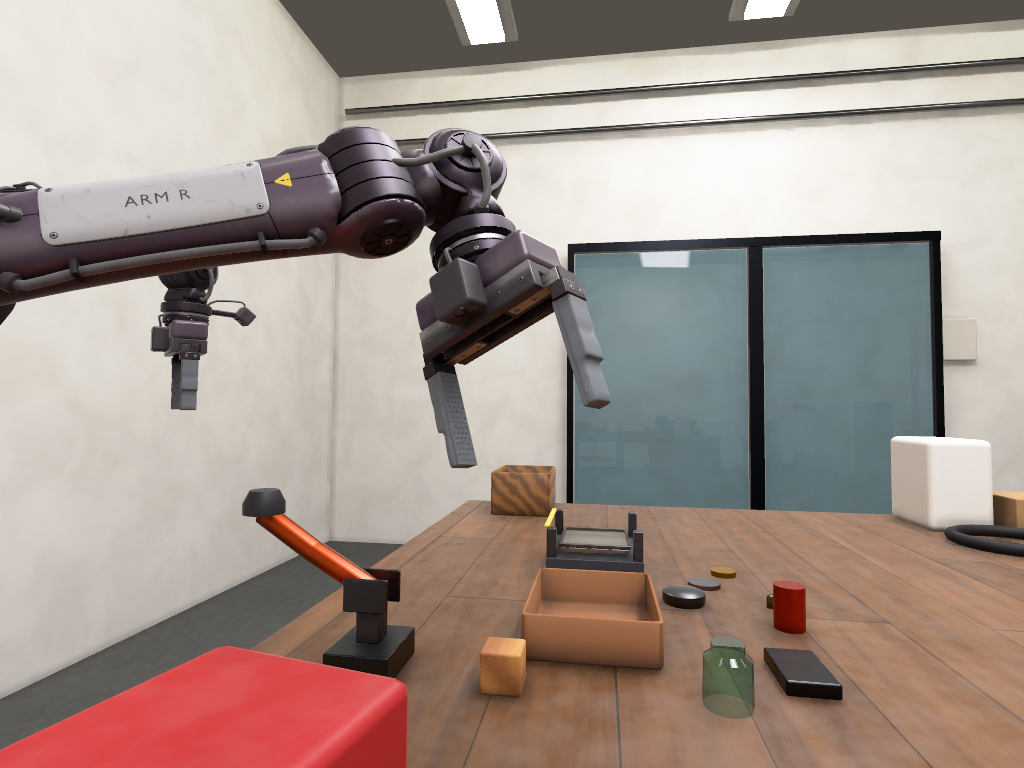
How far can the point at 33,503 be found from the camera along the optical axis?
2302 millimetres

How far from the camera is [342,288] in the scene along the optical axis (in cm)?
489.2

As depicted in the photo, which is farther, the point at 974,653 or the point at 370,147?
the point at 974,653

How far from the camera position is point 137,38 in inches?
110.75

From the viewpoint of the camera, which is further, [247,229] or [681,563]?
[681,563]

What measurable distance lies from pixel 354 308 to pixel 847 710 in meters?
4.687

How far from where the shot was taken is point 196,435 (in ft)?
10.595

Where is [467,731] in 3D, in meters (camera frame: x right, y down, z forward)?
(-0.045, 0.348, 0.571)

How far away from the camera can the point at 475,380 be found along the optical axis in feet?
15.343

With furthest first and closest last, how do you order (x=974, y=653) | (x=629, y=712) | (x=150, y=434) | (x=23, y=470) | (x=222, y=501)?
(x=222, y=501)
(x=150, y=434)
(x=23, y=470)
(x=974, y=653)
(x=629, y=712)

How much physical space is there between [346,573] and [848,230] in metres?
4.713

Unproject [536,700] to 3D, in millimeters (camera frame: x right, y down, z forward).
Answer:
(27, 351, 633)

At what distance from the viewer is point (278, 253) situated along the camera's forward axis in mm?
404

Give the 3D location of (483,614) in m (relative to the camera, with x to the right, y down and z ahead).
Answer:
(-0.045, 0.362, 0.896)

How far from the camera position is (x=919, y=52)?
4.265m

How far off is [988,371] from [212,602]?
5376 mm

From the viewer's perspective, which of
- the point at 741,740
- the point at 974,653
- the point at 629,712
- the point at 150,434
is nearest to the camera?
the point at 741,740

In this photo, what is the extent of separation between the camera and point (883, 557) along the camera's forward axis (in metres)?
1.270

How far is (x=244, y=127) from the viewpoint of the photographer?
3.658 metres

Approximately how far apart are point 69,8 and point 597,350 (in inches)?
128.93

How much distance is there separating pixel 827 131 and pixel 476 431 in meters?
3.559

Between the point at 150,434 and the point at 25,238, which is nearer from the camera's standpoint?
the point at 25,238

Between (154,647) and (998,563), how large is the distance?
10.416ft
